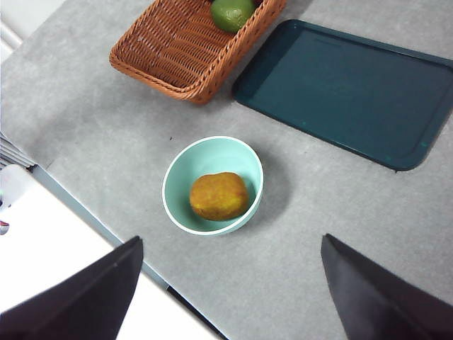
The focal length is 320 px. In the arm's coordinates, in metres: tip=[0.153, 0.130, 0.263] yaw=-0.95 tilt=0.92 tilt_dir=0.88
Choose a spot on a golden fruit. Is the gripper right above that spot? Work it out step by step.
Golden fruit: pixel (218, 196)
Where the gripper would land: (307, 310)
Error right in the picture ≈ -0.080 m
Error up in the picture ≈ 0.114 m
Picture right, in the arm's axes = (cos(yaw), sin(yaw)) = (cos(-0.95), sin(-0.95)) = (0.582, -0.813)
Picture up, in the arm's axes = (-sin(yaw), cos(yaw)) = (0.813, 0.582)
Move = error right · picture right + error up · picture up = -0.080 · (0.582, -0.813) + 0.114 · (0.813, 0.582) = (0.046, 0.131) m
Target = tip + move = (0.153, 0.130) + (0.046, 0.131) = (0.199, 0.261) m
Length of the move = √(0.046² + 0.131²) = 0.139 m
Lined up (within 0.02 m)? 0.139 ≥ 0.02, so no
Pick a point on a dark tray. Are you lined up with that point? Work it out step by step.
Dark tray: pixel (347, 88)
Where the gripper would land: (307, 310)
Error right in the picture ≈ 0.081 m
Error up in the picture ≈ 0.264 m
Picture right, in the arm's axes = (cos(yaw), sin(yaw)) = (cos(-0.95), sin(-0.95)) = (0.582, -0.813)
Picture up, in the arm's axes = (-sin(yaw), cos(yaw)) = (0.813, 0.582)
Move = error right · picture right + error up · picture up = 0.081 · (0.582, -0.813) + 0.264 · (0.813, 0.582) = (0.262, 0.088) m
Target = tip + move = (0.153, 0.130) + (0.262, 0.088) = (0.415, 0.218) m
Length of the move = √(0.262² + 0.088²) = 0.276 m
Lined up (within 0.02 m)? 0.276 ≥ 0.02, so no
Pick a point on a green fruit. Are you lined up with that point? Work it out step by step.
Green fruit: pixel (233, 11)
Where the gripper would land: (307, 310)
Error right in the picture ≈ -0.057 m
Error up in the picture ≈ 0.392 m
Picture right, in the arm's axes = (cos(yaw), sin(yaw)) = (cos(-0.95), sin(-0.95)) = (0.582, -0.813)
Picture up, in the arm's axes = (-sin(yaw), cos(yaw)) = (0.813, 0.582)
Move = error right · picture right + error up · picture up = -0.057 · (0.582, -0.813) + 0.392 · (0.813, 0.582) = (0.286, 0.274) m
Target = tip + move = (0.153, 0.130) + (0.286, 0.274) = (0.439, 0.404) m
Length of the move = √(0.286² + 0.274²) = 0.396 m
Lined up (within 0.02 m)? 0.396 ≥ 0.02, so no
